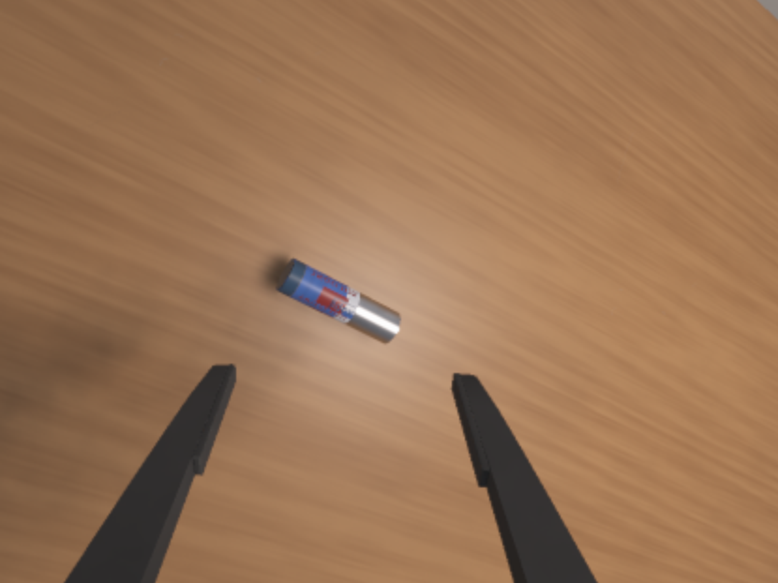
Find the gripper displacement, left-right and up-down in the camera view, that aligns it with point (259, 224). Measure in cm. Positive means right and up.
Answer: -4.5, 2.2
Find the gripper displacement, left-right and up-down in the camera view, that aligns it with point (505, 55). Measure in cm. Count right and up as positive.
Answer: 9.8, 10.1
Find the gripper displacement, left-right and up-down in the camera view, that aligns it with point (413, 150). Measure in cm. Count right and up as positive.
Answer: 3.7, 5.0
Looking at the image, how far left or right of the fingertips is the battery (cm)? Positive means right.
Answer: -0.4
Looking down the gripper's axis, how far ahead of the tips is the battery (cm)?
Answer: 6.8
